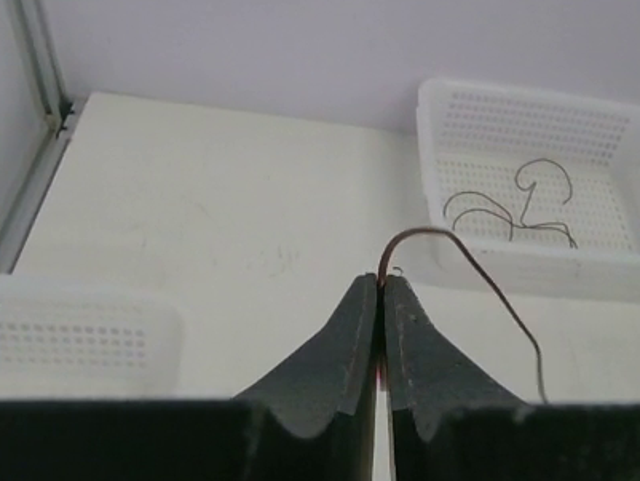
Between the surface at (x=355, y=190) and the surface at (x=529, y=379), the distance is 30.9 cm.
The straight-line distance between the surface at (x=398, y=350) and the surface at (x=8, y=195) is 77.5 cm.
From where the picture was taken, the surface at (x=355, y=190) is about 79.2 cm away.
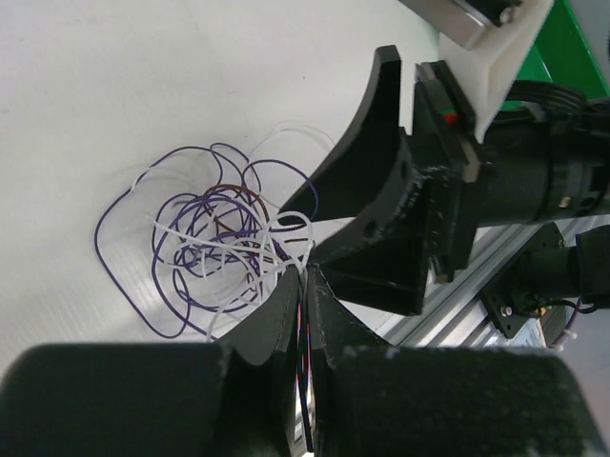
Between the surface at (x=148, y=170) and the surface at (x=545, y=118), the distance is 27.3 cm.
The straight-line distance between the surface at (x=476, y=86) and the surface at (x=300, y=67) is 28.3 cm.
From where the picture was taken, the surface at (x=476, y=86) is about 14.5 cm away.
